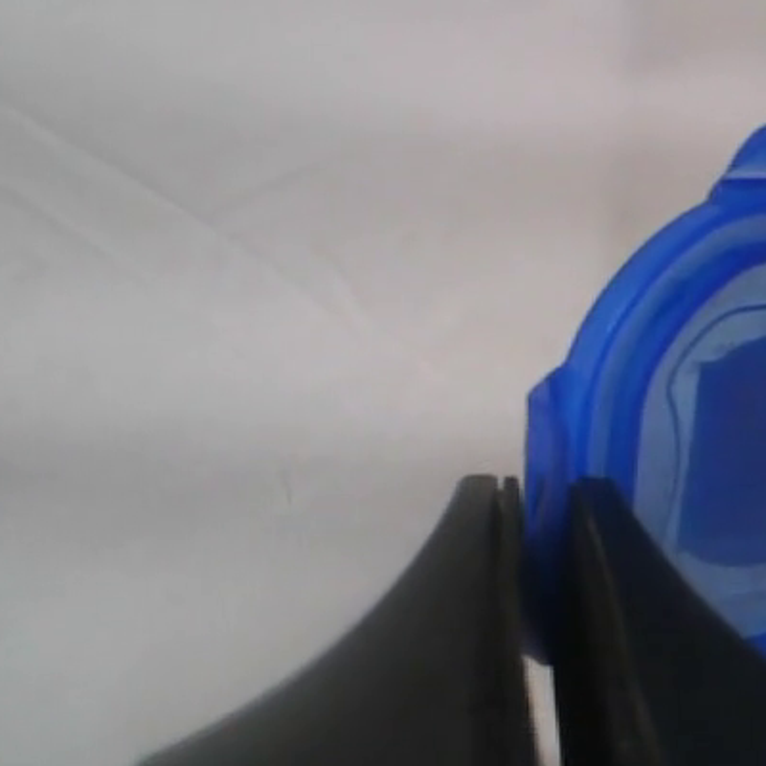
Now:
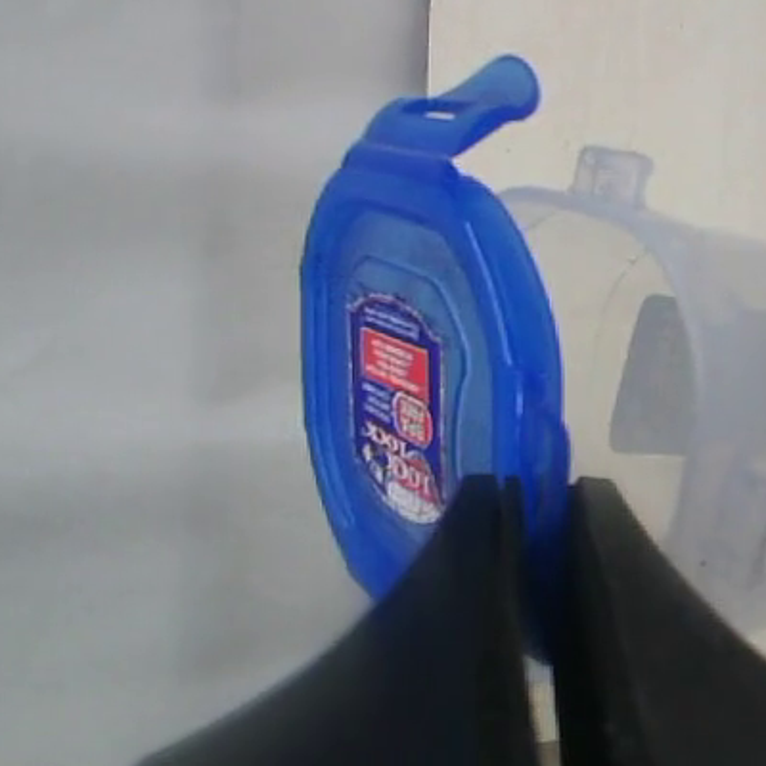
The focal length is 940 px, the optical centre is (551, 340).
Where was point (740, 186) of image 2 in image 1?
out of view
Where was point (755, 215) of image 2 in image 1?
out of view
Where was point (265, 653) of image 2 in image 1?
hidden
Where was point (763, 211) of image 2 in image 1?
out of view
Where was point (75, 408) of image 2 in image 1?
[492, 376]
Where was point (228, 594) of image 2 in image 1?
hidden
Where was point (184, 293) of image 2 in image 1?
[593, 267]
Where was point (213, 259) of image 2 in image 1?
[621, 233]
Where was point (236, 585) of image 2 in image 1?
hidden
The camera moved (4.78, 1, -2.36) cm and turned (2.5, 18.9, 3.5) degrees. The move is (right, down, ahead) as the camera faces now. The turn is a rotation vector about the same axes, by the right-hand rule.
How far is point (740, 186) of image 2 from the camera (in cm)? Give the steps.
Match in image 1: out of view, so can't triangulate
Depth by eye ≈ 33.6 cm
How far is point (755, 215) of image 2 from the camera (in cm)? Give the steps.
Match in image 1: out of view, so can't triangulate
Depth by eye ≈ 33.1 cm
